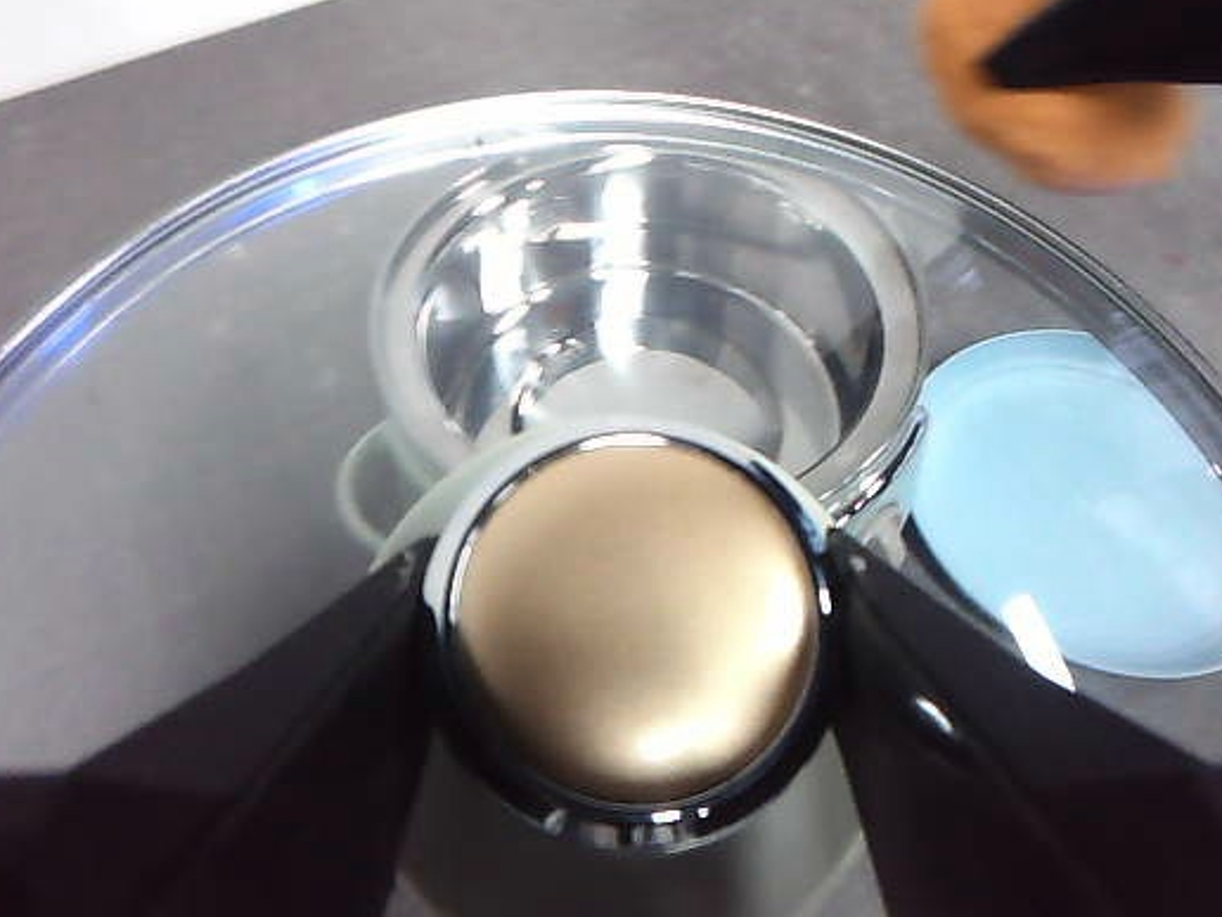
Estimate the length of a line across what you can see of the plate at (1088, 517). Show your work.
Actual size ≈ 19.4 cm
Opposite edges: (949, 357), (1202, 674)
Size in the image = sqrt((1202 - 949)^2 + (674 - 357)^2) = 406 px
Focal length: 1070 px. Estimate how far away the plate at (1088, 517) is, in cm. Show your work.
Distance from the camera = focal length * actual size / size in the image = 1070 * 19.4 / 406 = 51.1 cm
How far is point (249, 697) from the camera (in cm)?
9.0
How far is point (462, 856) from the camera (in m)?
0.114
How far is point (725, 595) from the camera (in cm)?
10.6
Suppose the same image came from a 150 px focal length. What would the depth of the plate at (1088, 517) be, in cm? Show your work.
Distance from the camera = focal length * actual size / size in the image = 150 * 19.4 / 406 = 7.2 cm
